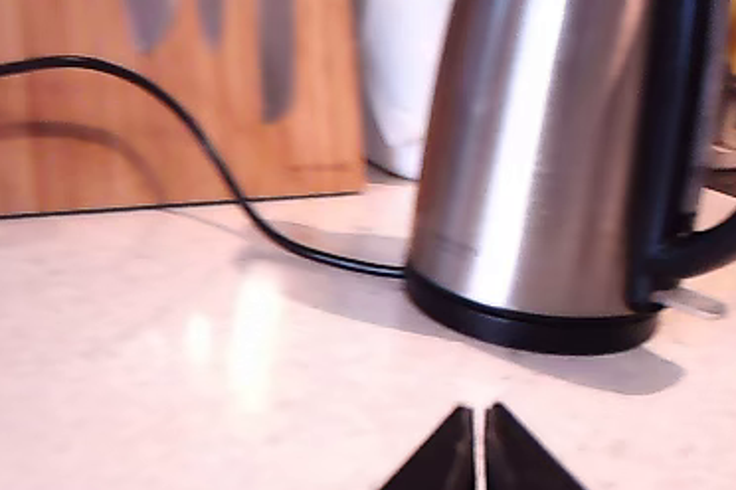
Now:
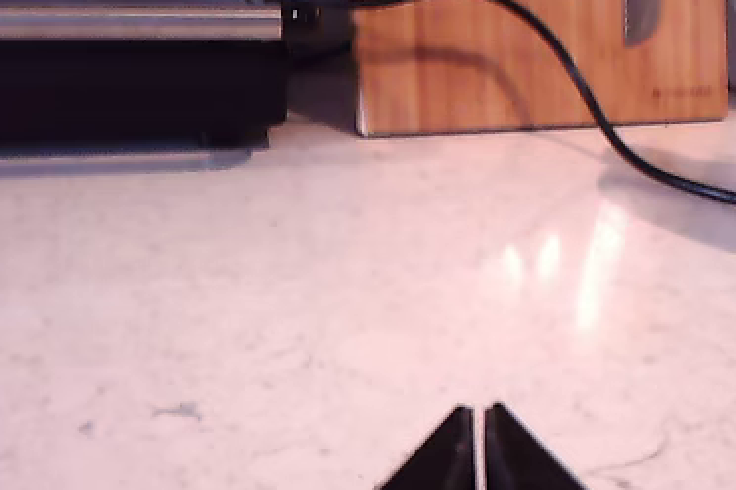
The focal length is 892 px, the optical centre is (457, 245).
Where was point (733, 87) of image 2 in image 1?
[369, 162]
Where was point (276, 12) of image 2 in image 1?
out of view
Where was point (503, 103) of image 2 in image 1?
[134, 180]
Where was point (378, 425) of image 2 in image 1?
out of view
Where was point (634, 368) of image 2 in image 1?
[257, 451]
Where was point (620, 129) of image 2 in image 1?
[260, 204]
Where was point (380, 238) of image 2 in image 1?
out of view
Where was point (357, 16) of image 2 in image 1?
out of view
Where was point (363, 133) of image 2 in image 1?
out of view
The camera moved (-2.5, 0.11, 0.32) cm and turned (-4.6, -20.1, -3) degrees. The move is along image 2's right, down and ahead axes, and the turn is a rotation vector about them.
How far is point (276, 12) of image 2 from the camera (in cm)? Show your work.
Match in image 1: out of view, so can't triangulate
Estimated depth ≈ 46.1 cm
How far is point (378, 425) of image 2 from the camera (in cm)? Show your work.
Match in image 1: out of view, so can't triangulate
Estimated depth ≈ 30.3 cm
